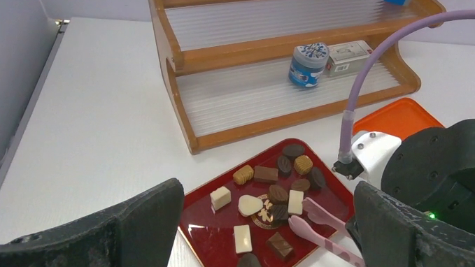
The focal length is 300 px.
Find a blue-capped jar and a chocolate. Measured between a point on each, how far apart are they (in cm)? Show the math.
Blue-capped jar: at (310, 54), depth ~ 53.8 cm
Chocolate: at (279, 245), depth ~ 40.6 cm
Gap across the image ~ 30.4 cm
Depth gap = 53.8 - 40.6 = 13.2 cm
Distance = sqrt(gap across the image**2 + depth gap**2) = sqrt(30.4**2 + 13.2**2) = 33.1 cm
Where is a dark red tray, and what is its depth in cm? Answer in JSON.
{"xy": [207, 227], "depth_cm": 41.5}
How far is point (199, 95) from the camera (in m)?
0.55
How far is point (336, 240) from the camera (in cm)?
44.1
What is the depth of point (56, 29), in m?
0.62
